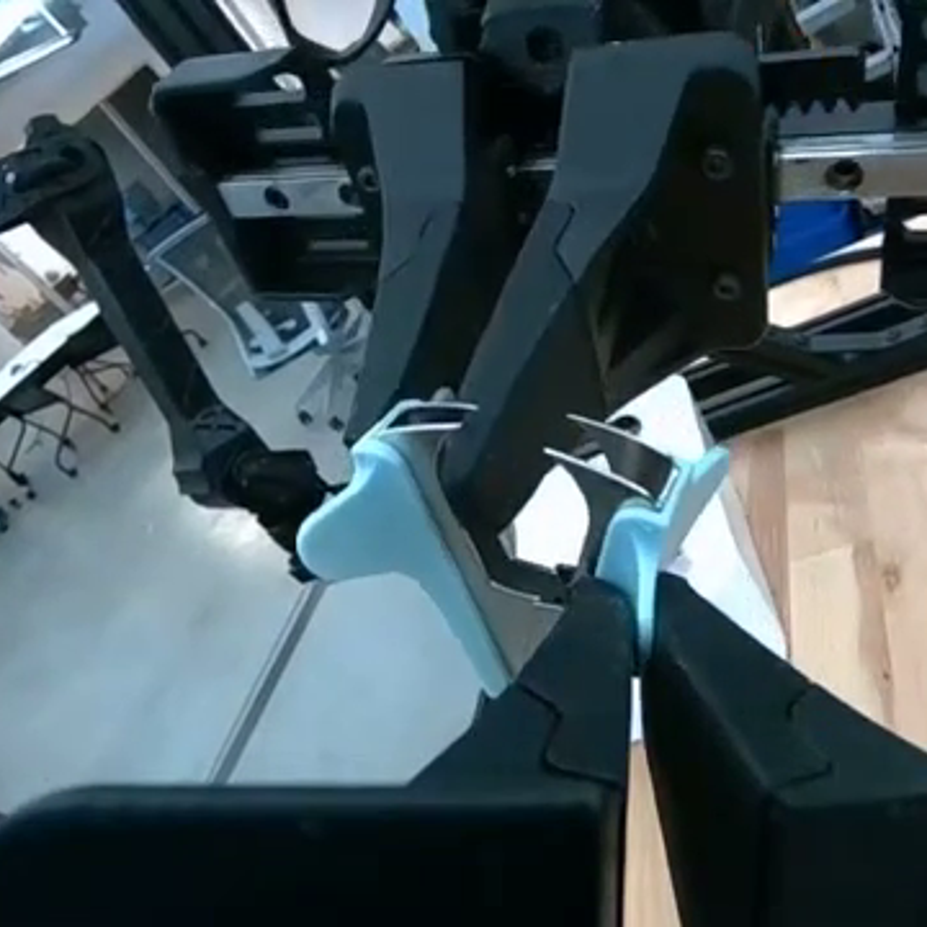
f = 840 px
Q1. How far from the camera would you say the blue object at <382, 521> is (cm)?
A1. Around 11.6 centimeters

